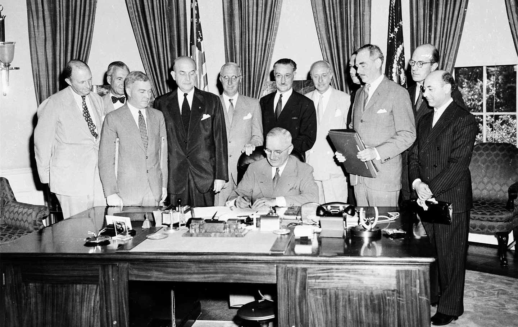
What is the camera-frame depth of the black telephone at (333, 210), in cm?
287.7
